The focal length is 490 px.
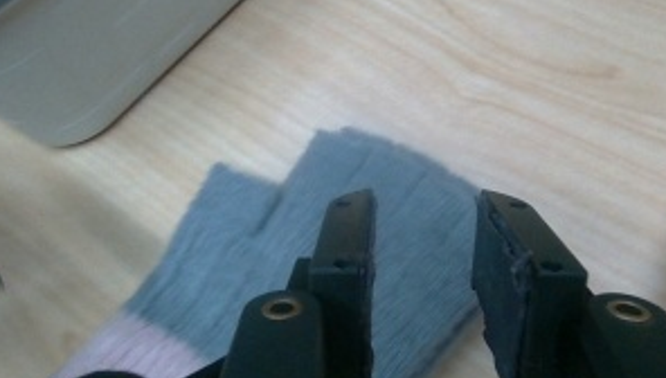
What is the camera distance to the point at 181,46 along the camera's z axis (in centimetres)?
25.1

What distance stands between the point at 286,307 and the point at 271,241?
4.57 inches

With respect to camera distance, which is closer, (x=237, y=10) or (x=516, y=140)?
(x=516, y=140)

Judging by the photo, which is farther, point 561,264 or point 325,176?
point 325,176

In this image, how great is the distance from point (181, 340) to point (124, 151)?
10.2 cm

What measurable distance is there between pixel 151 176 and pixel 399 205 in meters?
0.11

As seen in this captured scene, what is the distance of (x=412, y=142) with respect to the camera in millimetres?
207

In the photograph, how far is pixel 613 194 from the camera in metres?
0.18

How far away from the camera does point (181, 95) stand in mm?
246

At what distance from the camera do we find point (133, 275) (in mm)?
202

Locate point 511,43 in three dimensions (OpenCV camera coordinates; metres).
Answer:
(0.083, -0.067, 0.224)

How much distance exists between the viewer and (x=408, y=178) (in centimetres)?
18.9

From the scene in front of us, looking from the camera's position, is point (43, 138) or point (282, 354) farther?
point (43, 138)

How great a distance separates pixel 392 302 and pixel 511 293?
0.10 m

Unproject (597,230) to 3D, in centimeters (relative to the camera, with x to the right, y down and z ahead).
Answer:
(9.9, 1.5, 17.3)

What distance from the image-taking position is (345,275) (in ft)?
0.24

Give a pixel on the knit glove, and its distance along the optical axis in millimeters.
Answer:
[262, 246], 188 millimeters

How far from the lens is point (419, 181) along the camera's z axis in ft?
0.62
